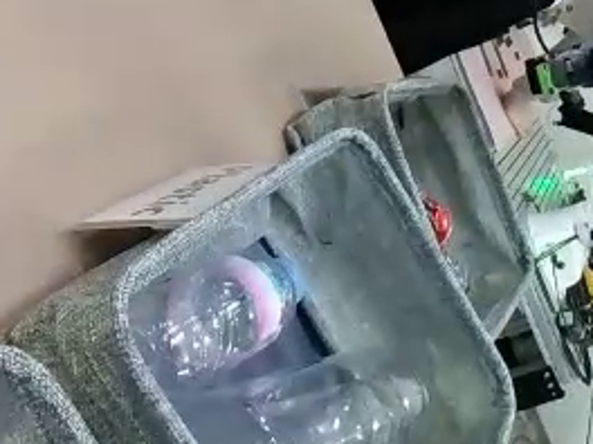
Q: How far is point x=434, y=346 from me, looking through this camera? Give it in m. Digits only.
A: 0.555
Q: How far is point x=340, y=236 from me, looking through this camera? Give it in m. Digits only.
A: 0.554
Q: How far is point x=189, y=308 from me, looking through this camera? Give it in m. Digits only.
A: 0.418
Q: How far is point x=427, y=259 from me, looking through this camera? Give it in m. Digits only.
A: 0.534
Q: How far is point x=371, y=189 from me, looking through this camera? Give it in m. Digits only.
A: 0.536
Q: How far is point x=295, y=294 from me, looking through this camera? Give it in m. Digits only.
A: 0.544
